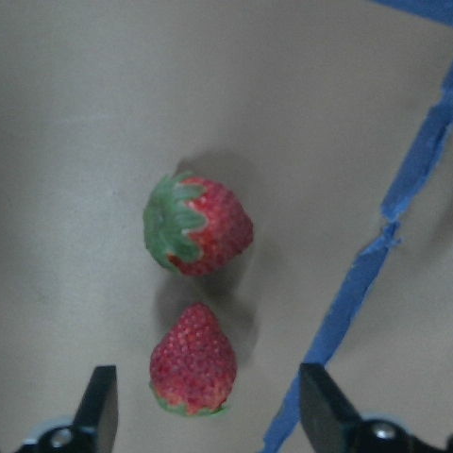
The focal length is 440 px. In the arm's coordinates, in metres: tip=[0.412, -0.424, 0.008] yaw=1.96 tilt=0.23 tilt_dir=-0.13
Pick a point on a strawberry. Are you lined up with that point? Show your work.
Strawberry: pixel (192, 363)
Where the gripper would land: (207, 385)
Error right in the image ≈ -0.004 m
Error up in the image ≈ 0.015 m
Image right, in the arm's axes = (cos(yaw), sin(yaw)) = (cos(1.96), sin(1.96)) = (-0.379, 0.925)
Image up, in the arm's axes = (-sin(yaw), cos(yaw)) = (-0.925, -0.379)
Move = error right × image right + error up × image up = -0.004 × (-0.379, 0.925) + 0.015 × (-0.925, -0.379) = (-0.012, -0.009) m
New position = tip + move = (0.412, -0.424) + (-0.012, -0.009) = (0.400, -0.433) m
Distance to move = √((-0.012)² + (-0.009)²) = 0.015 m
Lined up (within 0.02 m)? 0.015 < 0.02, so yes
